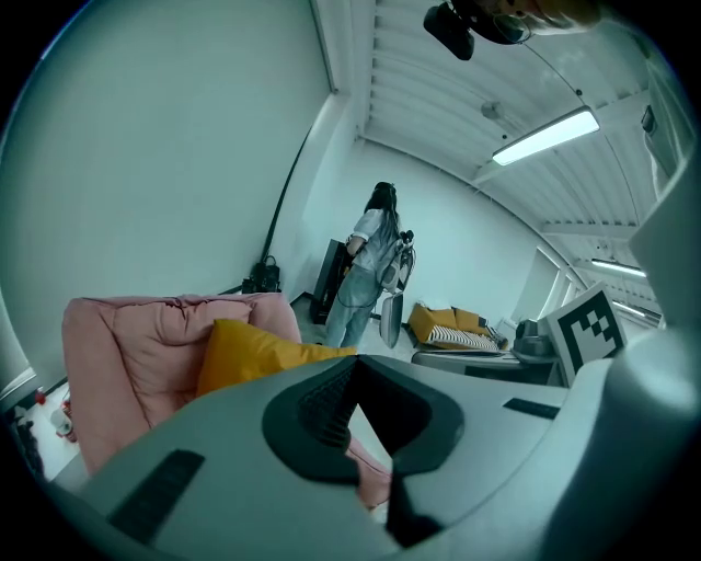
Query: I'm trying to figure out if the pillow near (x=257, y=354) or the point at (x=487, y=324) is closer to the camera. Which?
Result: The pillow near (x=257, y=354).
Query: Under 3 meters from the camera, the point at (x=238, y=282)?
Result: Yes.
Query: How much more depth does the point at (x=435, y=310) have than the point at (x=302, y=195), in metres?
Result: 0.98 meters.
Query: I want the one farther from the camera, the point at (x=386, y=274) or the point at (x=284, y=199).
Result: The point at (x=284, y=199).
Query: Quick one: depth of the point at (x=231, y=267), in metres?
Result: 1.03 meters.
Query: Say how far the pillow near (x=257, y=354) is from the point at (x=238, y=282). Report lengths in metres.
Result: 1.12 meters.
